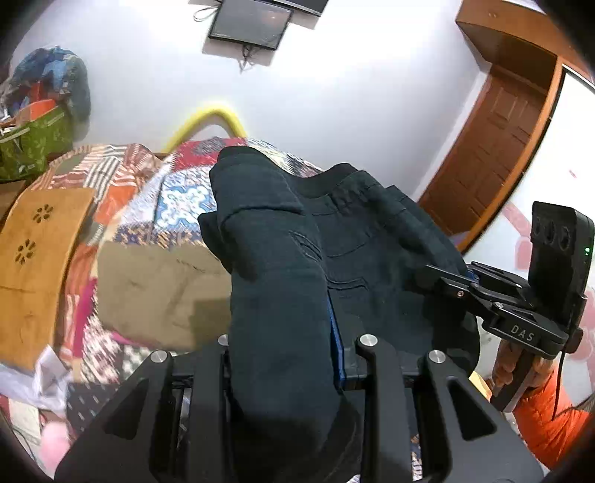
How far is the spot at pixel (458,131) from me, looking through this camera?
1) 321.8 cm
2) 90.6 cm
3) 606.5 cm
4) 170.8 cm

4) 170.8 cm

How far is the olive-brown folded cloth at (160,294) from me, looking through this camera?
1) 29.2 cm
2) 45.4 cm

1) 29.2 cm

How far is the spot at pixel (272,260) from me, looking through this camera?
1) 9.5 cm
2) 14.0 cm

1) 9.5 cm

